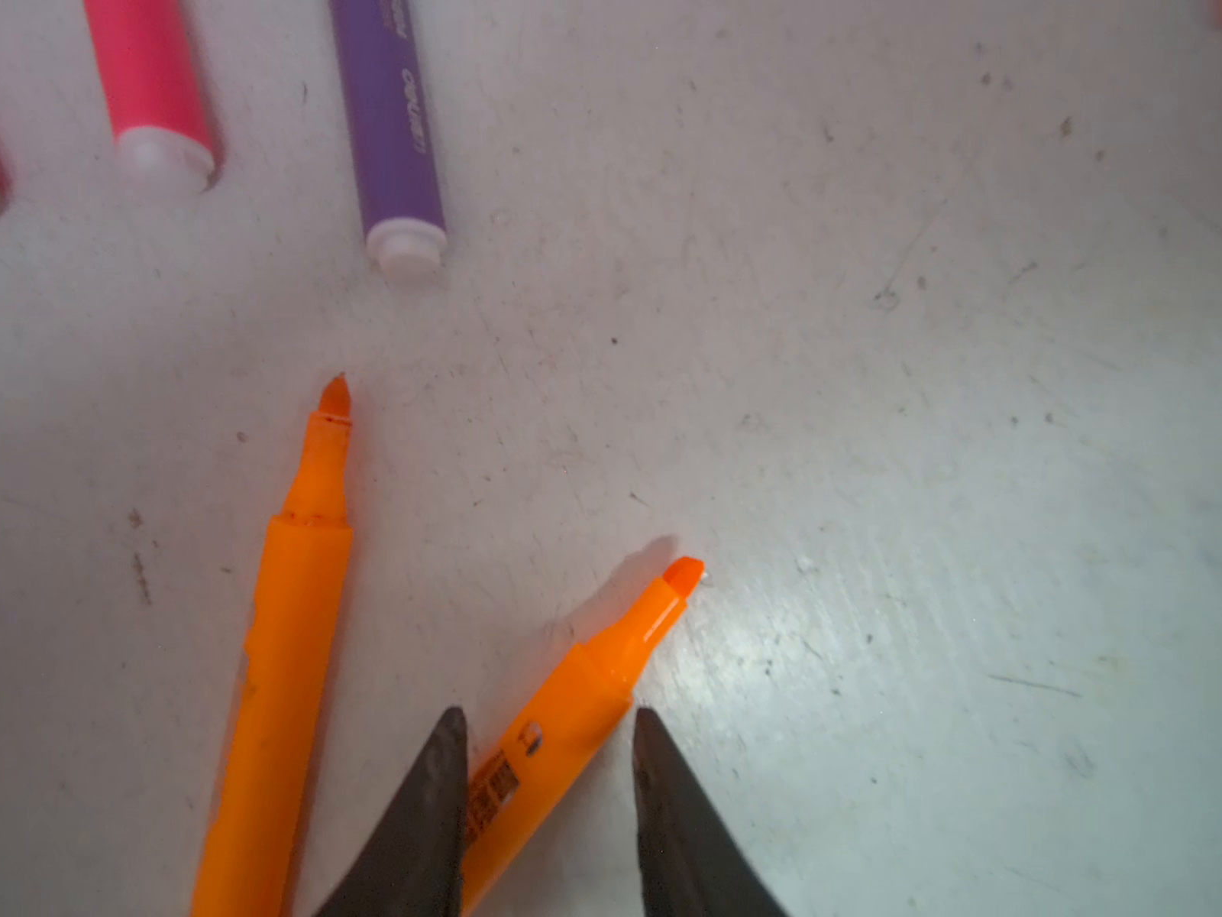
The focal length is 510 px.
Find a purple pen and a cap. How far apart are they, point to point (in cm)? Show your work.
Purple pen: pixel (392, 144), depth ~ 9.7 cm
Cap: pixel (168, 163), depth ~ 9.5 cm
Offset in the image plane ~ 4.1 cm
Depth offset = 9.7 - 9.5 = 0.2 cm
Straight-line distance = sqrt(offset in the image plane**2 + depth offset**2) = sqrt(4.1**2 + 0.2**2) = 4.1 cm
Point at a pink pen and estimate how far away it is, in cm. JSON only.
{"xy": [137, 30], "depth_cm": 9.6}
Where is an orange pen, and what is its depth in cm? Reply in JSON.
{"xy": [554, 737], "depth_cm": 9.2}
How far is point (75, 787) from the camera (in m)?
0.099
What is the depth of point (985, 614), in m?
0.108
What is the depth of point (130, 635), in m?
0.101
